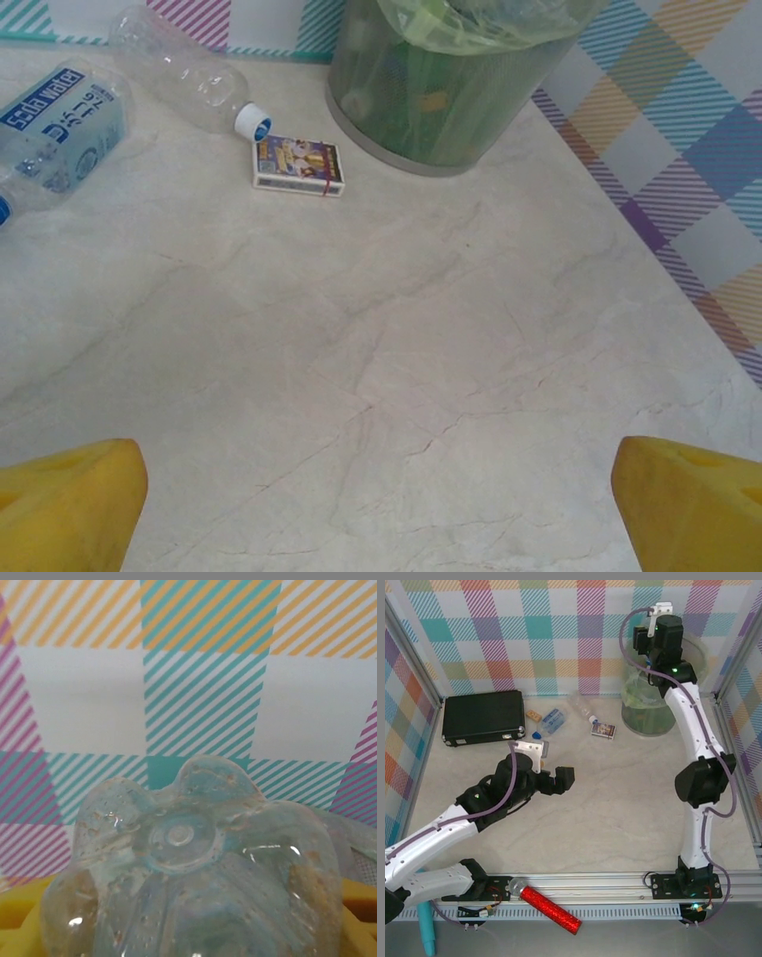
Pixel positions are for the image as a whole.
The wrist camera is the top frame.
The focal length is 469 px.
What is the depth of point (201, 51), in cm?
43.1
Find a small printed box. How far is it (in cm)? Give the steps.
Position in the image: (297, 165)
Opposite edges: (252, 159), (341, 170)
Span in pixels = sqrt((341 - 252)^2 + (170 - 159)^2) = 90 px
Physical span: about 8.6 cm
Depth = focal length * physical span / span in pixels = 469 * 8.6 / 90 = 44.8 cm
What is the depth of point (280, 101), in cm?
52.2
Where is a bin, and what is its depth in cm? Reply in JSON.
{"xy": [459, 90], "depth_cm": 44.0}
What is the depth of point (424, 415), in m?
0.376
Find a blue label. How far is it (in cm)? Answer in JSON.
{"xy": [54, 131], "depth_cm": 32.8}
